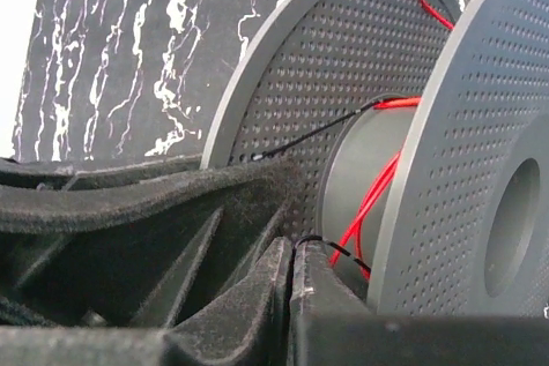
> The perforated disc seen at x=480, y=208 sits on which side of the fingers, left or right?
Right
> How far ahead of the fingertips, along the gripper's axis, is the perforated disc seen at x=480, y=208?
0.8 centimeters
